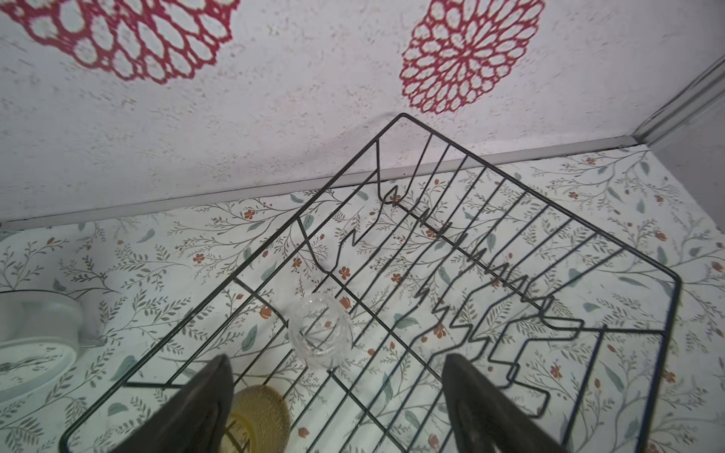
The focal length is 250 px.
[request] Pixel (122,211) — depth? (in cm)
[reply] 38.7
[request] Need depth of pixel (605,268) from the camera. (in cm)
[reply] 35.2
[request] Could you check if pixel (550,60) is closer to the camera than 20 cm?
[reply] no
